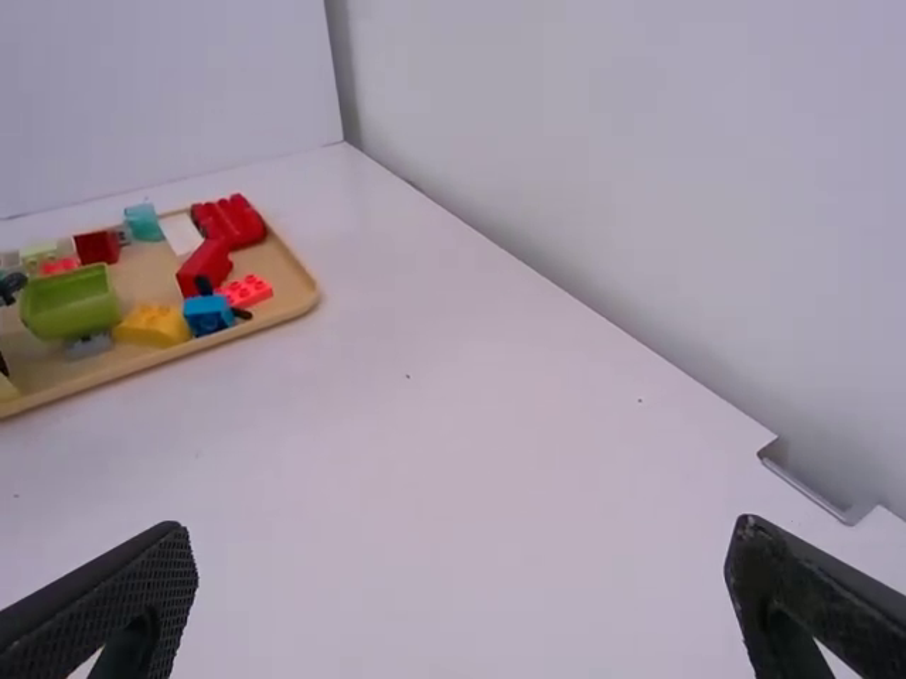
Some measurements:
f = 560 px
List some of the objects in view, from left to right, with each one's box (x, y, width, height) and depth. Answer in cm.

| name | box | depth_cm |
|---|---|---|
| wooden tray | [0, 226, 320, 193] | 43.5 |
| red toy brick | [40, 257, 39, 19] | 52.6 |
| blue toy brick | [64, 331, 49, 30] | 44.8 |
| red toy brick | [74, 231, 46, 34] | 55.9 |
| yellow toy brick | [112, 304, 79, 44] | 45.1 |
| blue toy brick | [125, 202, 39, 40] | 58.8 |
| red toy brick | [176, 239, 58, 59] | 51.3 |
| blue toy brick | [183, 294, 53, 43] | 44.9 |
| red toy brick | [190, 194, 76, 56] | 58.7 |
| red toy brick | [215, 274, 58, 34] | 49.6 |

